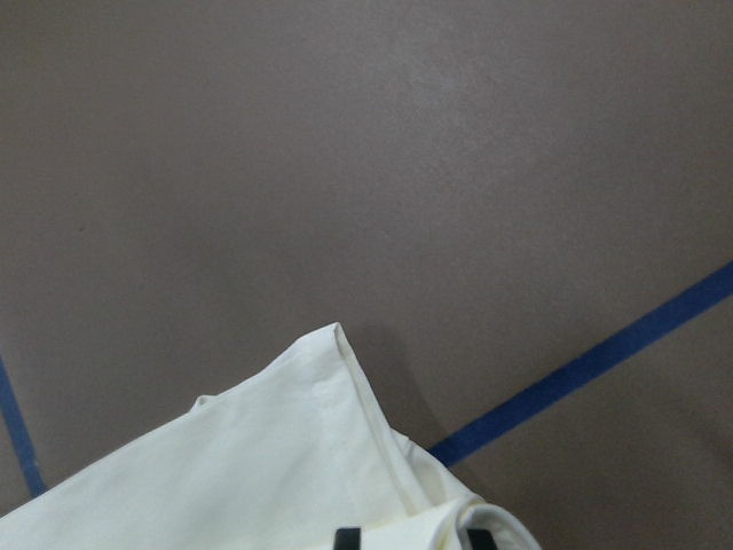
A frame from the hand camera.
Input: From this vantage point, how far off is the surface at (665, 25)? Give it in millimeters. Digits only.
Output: 223
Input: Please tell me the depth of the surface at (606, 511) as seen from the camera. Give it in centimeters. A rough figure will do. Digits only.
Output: 19
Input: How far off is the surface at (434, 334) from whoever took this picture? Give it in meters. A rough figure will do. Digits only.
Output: 0.22
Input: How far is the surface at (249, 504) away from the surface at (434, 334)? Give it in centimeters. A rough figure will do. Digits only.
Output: 10
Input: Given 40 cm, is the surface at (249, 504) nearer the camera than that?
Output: Yes.
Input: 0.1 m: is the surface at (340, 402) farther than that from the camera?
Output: Yes.
